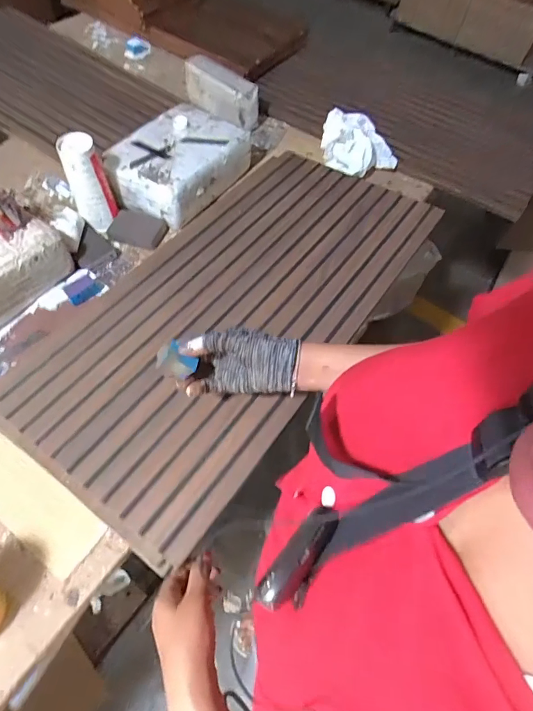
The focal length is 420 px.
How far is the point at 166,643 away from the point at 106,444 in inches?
10.32

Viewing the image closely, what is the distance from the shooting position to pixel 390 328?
5.636 feet

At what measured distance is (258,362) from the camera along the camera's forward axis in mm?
486

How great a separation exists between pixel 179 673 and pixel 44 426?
364 mm

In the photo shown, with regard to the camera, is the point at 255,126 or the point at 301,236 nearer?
the point at 301,236

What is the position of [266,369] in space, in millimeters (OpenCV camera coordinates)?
(0, 17, 489)

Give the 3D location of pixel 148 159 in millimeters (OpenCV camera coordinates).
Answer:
(-240, -398, 854)

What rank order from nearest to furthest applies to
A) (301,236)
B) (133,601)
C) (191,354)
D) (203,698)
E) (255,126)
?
(203,698) < (191,354) < (301,236) < (255,126) < (133,601)

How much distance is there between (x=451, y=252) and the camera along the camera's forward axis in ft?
6.093

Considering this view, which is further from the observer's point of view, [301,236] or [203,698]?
[301,236]

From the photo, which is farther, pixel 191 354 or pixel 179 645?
pixel 191 354

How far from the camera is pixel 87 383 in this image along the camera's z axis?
0.614 metres

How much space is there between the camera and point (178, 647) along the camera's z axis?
1.183 feet

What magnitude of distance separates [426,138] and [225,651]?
157.5cm

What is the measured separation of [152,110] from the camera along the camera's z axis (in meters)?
1.161

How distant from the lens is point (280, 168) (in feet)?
2.955

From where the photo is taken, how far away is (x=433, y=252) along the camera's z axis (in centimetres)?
151.3

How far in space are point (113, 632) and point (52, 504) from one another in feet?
2.817

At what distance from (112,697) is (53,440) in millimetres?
991

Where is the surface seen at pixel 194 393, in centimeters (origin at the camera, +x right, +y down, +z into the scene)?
(-8.7, 4.6, 50.6)

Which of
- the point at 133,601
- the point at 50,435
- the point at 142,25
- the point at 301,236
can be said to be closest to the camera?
the point at 50,435

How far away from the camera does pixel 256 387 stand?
51.0cm

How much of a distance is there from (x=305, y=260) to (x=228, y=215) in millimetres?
189
